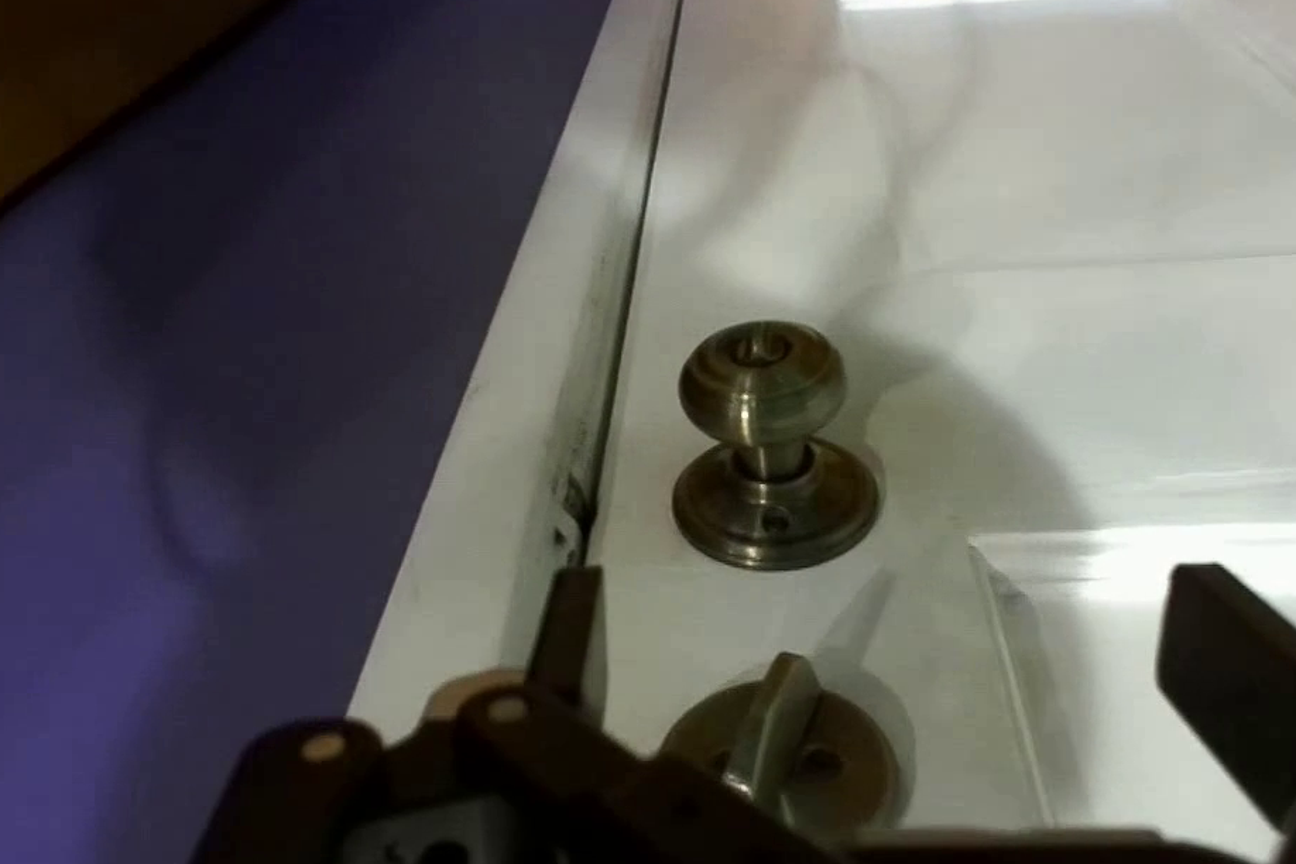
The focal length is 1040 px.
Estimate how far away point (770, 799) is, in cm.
24.1
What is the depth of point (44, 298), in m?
0.51
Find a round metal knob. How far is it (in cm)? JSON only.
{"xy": [761, 396], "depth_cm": 30.5}
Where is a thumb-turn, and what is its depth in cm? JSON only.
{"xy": [778, 726], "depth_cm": 24.6}
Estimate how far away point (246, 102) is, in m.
0.72
